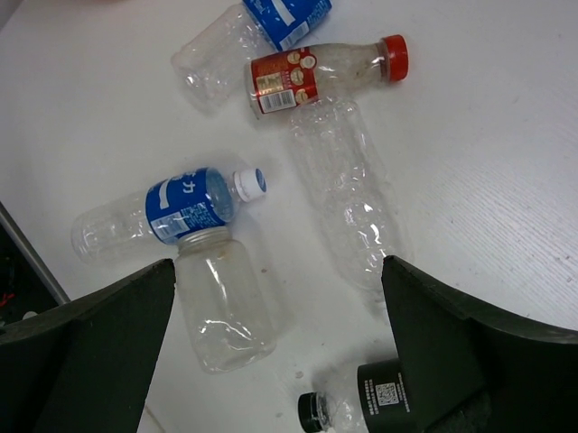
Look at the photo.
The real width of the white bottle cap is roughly 1.1 in.
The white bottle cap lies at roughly 13.1 in from the camera.
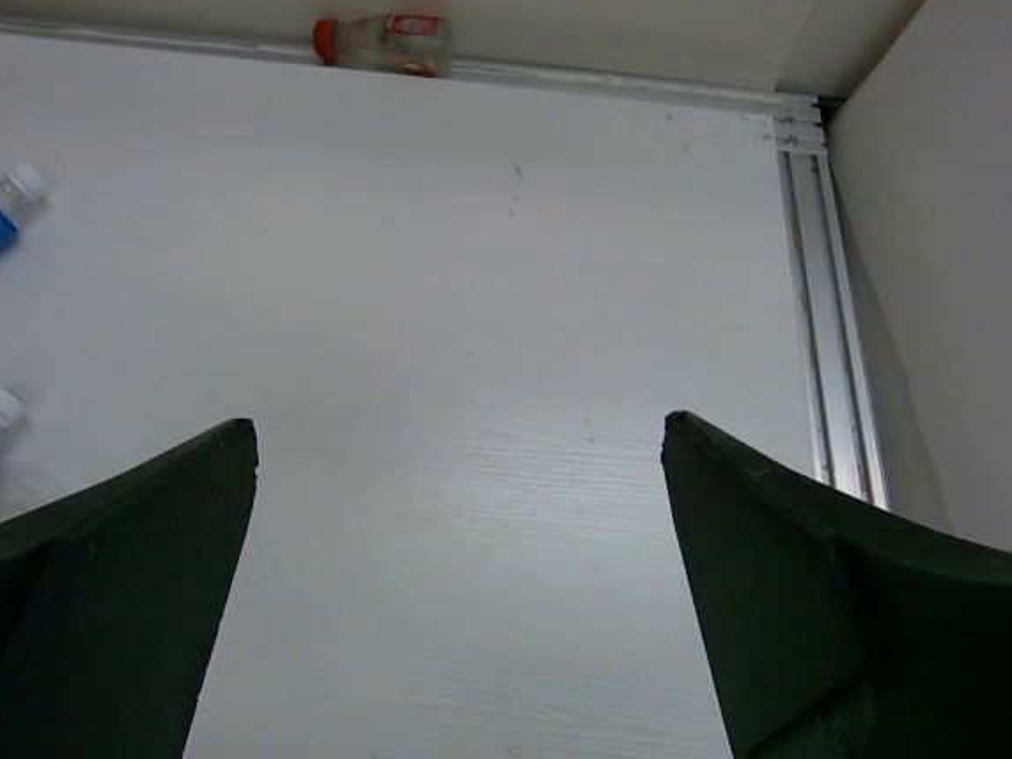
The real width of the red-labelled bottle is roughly 2.1 in.
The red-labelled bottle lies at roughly 28.6 in from the camera.
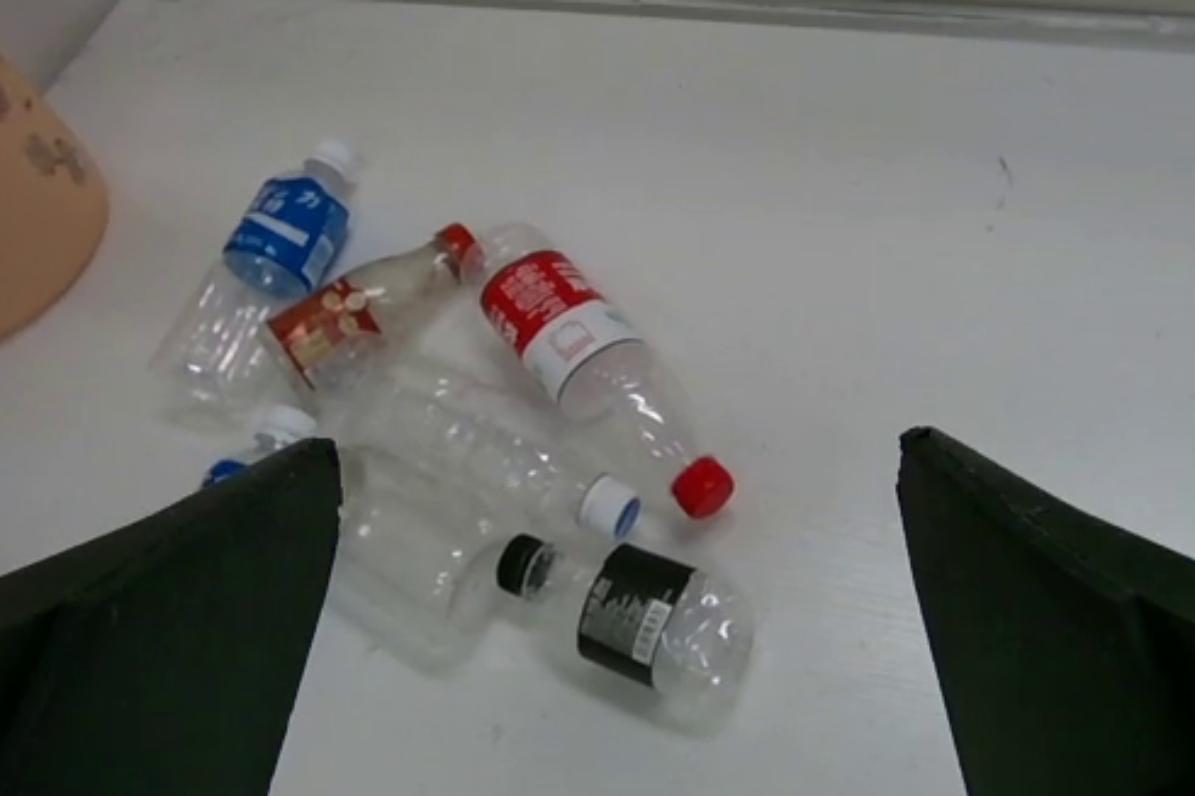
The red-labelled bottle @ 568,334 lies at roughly 21.5 in from the camera.
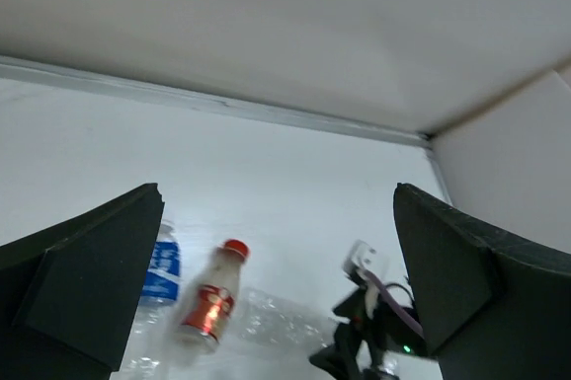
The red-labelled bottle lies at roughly 17.7 in from the camera.
